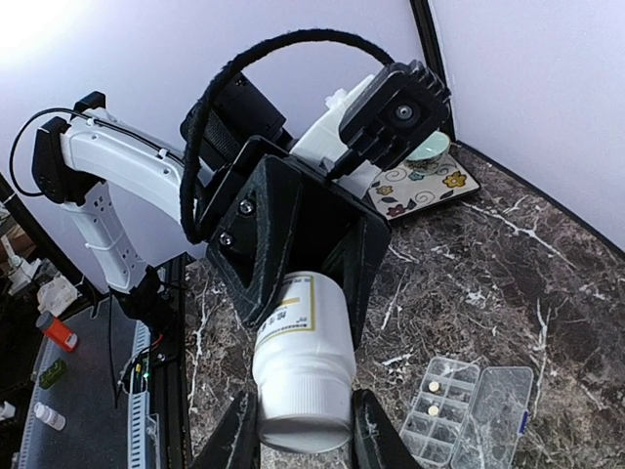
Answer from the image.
| camera range to the spot at pixel 476,88 | 0.597 meters. |
| est. distance the spot at pixel 397,101 to the spot at pixel 81,302 | 0.966 meters. |
| distance camera to the spot at pixel 81,302 | 0.790 meters. |
| sensor-to-spot at pixel 397,101 distance | 0.139 meters. |
| depth to the spot at pixel 322,162 | 0.187 meters. |
| the spot at pixel 523,63 depth from viewpoint | 0.429 meters. |
| the spot at pixel 86,309 depth value | 0.764 meters. |
